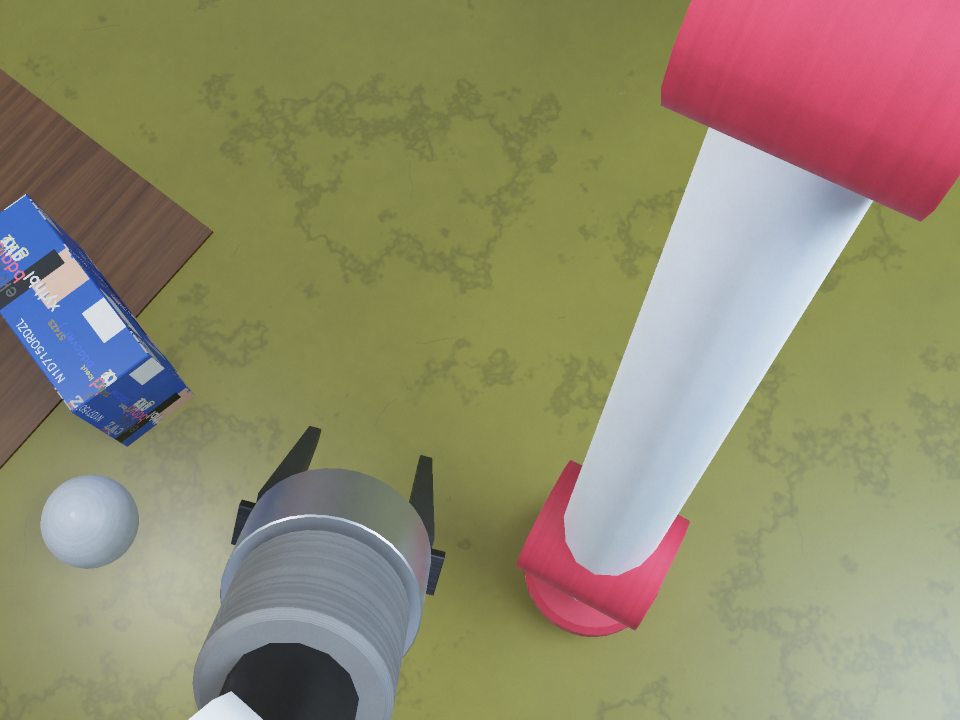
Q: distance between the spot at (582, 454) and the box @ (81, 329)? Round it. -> I get 31 centimeters.
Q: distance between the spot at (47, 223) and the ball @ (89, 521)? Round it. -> I get 18 centimeters.
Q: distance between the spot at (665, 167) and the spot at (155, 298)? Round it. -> I get 36 centimeters.
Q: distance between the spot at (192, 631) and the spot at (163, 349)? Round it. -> I get 18 centimeters.
